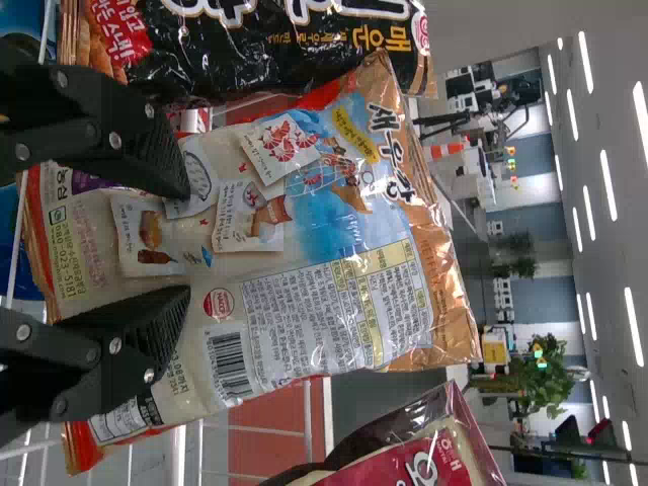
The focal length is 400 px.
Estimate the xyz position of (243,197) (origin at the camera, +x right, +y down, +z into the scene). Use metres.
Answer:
(-0.037, -0.019, 0.173)

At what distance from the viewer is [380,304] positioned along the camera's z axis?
0.166 metres

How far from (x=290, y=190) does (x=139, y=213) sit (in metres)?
0.067

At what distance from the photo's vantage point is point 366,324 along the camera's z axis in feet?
0.536

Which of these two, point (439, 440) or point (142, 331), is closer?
point (142, 331)

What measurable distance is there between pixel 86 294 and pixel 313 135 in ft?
0.413

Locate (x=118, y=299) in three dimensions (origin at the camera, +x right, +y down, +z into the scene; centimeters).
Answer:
(-9.1, 2.5, 17.2)

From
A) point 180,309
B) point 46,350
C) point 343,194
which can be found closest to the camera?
point 46,350

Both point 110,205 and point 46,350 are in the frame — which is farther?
point 110,205

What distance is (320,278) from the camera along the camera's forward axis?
0.533 ft

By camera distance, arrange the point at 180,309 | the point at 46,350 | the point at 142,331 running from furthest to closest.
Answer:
the point at 180,309 → the point at 142,331 → the point at 46,350

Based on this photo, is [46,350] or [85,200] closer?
[46,350]

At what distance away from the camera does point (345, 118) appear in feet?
0.659

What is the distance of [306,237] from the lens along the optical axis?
0.548ft

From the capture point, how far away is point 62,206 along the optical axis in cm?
18.4

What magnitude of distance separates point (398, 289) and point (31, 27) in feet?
0.784

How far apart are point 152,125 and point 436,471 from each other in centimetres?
19.5

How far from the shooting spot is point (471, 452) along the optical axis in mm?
199

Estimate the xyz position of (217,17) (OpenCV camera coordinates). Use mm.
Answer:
(-58, -116, 205)

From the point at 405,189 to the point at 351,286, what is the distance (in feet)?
0.181

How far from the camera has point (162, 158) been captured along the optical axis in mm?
147

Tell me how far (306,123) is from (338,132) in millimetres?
16

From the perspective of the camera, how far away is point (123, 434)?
15.2cm
